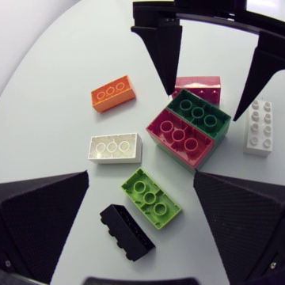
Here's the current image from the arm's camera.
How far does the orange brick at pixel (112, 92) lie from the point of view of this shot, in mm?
The orange brick at pixel (112, 92) sits 254 millimetres from the camera.

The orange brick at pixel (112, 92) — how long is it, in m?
Lengthwise, the orange brick at pixel (112, 92) comes in at around 0.06 metres.

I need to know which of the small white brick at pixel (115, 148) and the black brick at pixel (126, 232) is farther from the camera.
Given the small white brick at pixel (115, 148) and the black brick at pixel (126, 232), the farther one from the lens is the small white brick.

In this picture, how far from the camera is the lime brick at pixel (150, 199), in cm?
The depth of the lime brick at pixel (150, 199) is 18 centimetres.

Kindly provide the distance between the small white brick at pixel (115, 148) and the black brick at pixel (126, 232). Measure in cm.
The straight-line distance between the small white brick at pixel (115, 148) and the black brick at pixel (126, 232) is 10 centimetres.

